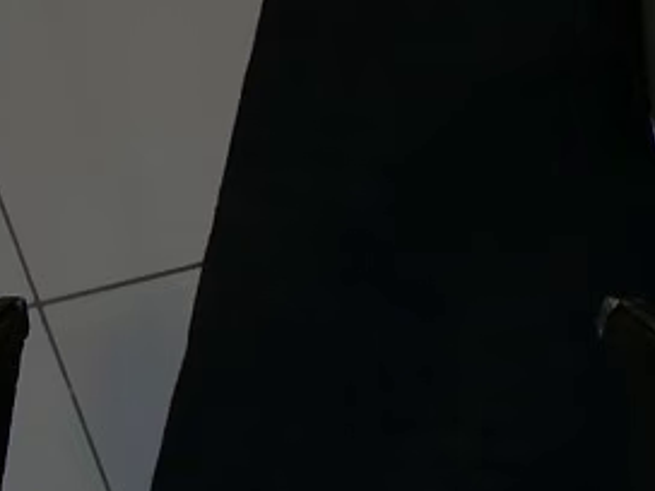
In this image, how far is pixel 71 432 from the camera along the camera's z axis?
573 mm

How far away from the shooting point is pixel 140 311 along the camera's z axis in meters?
0.550

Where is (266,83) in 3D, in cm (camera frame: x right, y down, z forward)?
(-3.3, -8.5, 50.4)

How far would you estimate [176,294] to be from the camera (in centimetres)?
54.4

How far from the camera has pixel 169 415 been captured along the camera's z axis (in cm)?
56.2

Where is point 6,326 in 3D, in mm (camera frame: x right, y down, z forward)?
(-34, 8, 99)

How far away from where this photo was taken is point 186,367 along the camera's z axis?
0.552 metres

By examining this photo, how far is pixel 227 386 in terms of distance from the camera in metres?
0.552

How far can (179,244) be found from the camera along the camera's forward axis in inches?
21.12

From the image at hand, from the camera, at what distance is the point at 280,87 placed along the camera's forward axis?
502 millimetres

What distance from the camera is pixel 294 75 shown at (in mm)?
499
